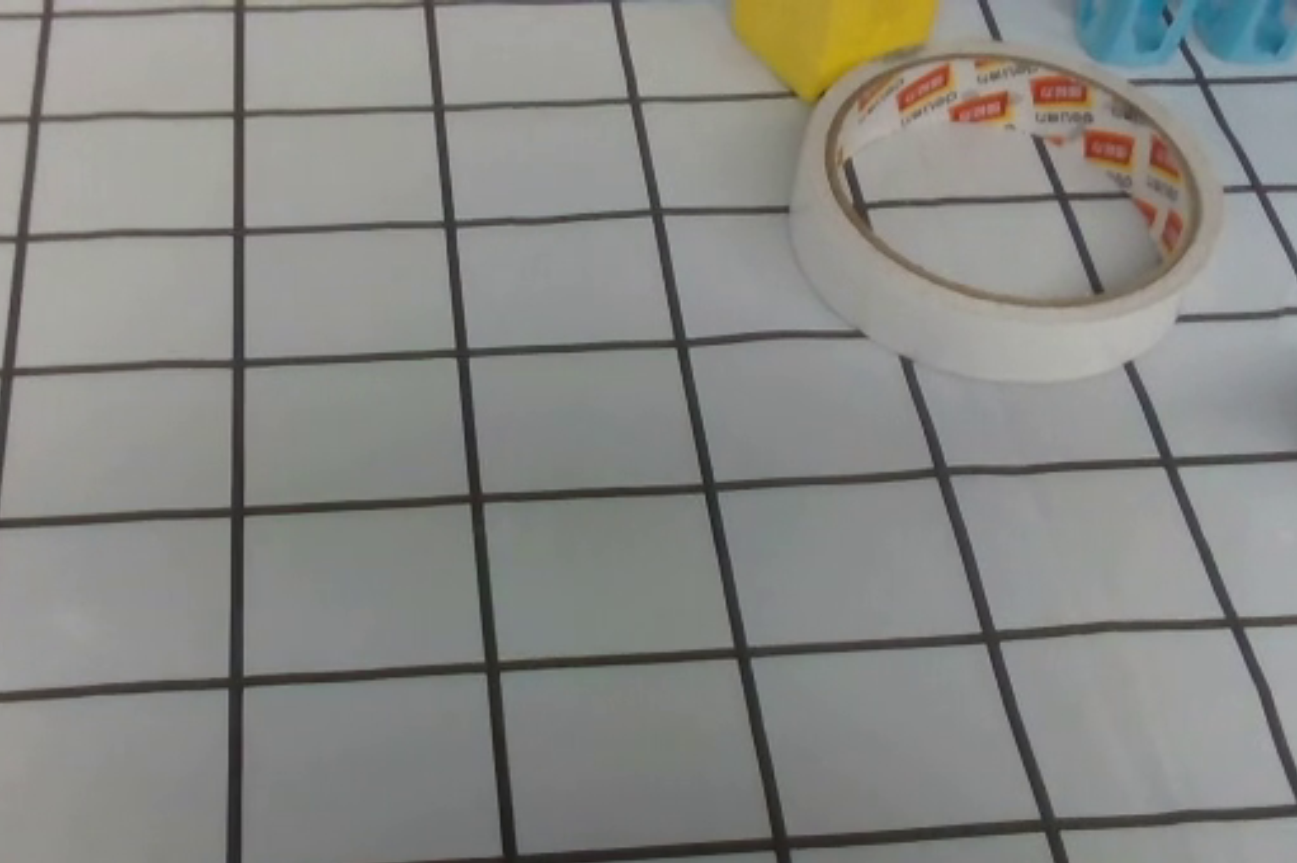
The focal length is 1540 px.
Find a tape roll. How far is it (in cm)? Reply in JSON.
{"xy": [1006, 217], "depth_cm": 37.7}
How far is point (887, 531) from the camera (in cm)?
32.2
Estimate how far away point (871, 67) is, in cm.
37.7
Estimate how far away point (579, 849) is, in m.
0.280
